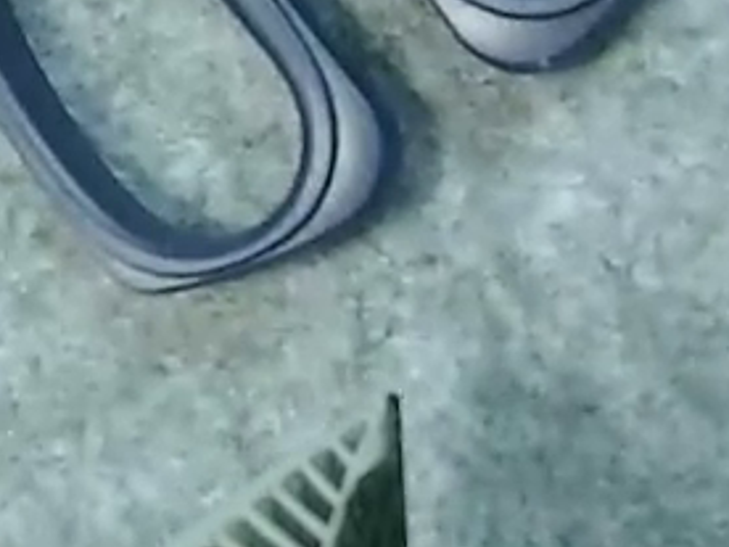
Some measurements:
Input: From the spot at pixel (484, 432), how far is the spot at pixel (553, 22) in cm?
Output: 4.5
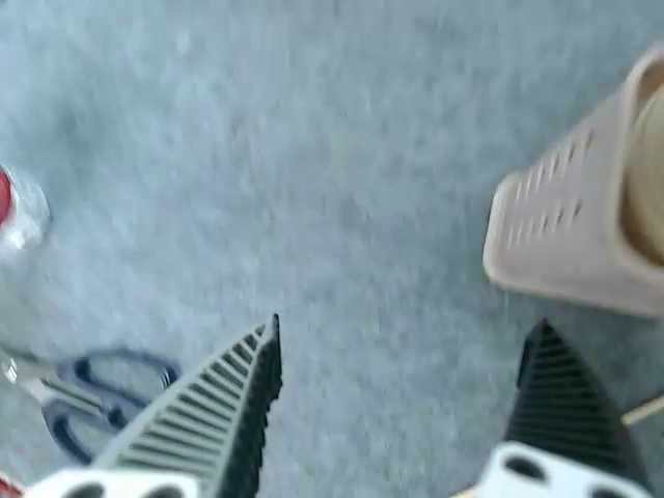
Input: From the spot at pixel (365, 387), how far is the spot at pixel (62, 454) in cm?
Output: 19.7
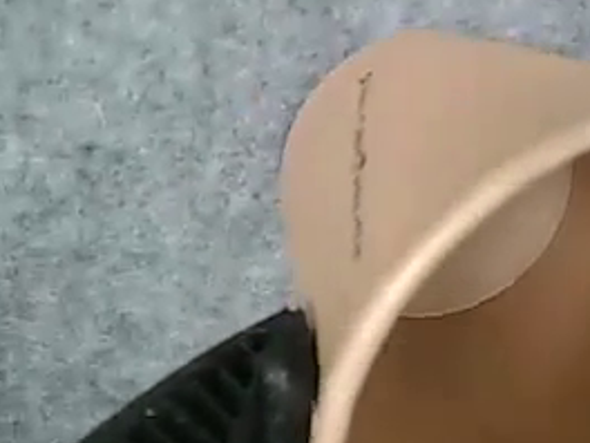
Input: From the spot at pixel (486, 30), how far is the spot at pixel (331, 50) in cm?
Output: 2.7
